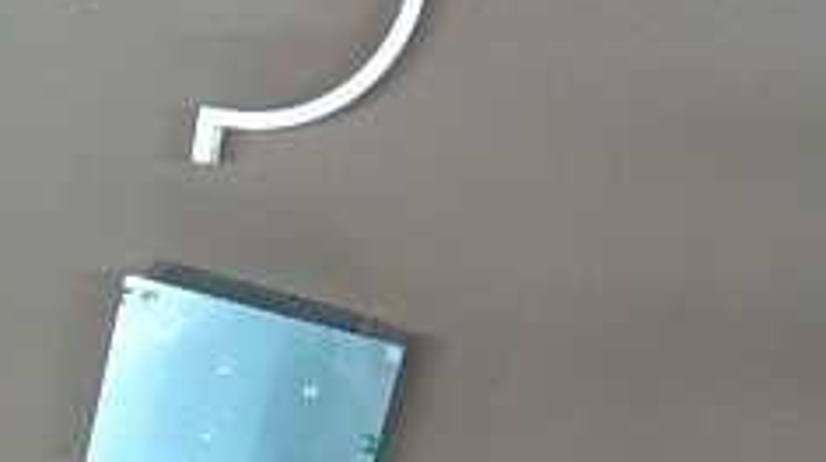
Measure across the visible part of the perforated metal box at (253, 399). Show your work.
True size: about 12.9 cm
Edges: (110, 362), (381, 432)
Size in pixels = sqrt((381 - 110)^2 + (432 - 362)^2) = 280 px
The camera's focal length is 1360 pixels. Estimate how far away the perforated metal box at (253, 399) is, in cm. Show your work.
Distance = focal length * true size / size in pixels = 1360 * 12.9 / 280 = 62.7 cm
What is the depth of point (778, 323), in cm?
65.1
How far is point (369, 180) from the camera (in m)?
0.641
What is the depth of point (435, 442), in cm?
66.8
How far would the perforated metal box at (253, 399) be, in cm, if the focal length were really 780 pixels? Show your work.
Distance = focal length * true size / size in pixels = 780 * 12.9 / 280 = 35.9 cm
